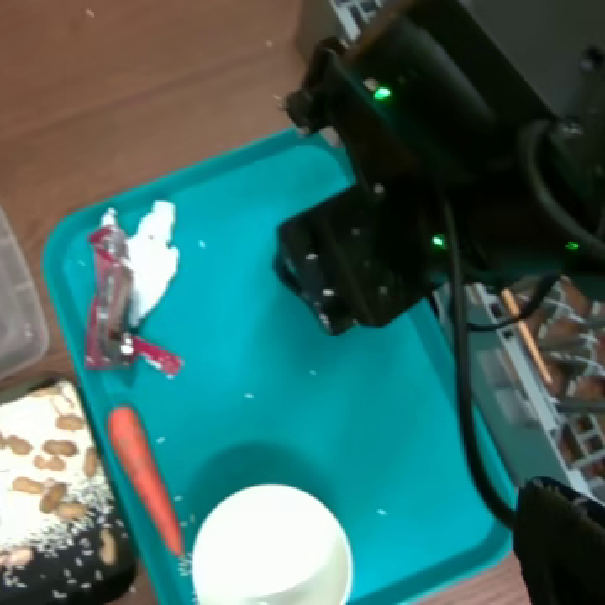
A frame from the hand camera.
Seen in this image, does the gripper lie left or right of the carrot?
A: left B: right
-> B: right
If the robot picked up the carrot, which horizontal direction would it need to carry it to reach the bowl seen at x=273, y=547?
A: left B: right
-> B: right
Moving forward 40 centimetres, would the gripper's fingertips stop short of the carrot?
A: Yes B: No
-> B: No
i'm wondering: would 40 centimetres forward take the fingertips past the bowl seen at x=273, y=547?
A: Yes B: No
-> A: Yes
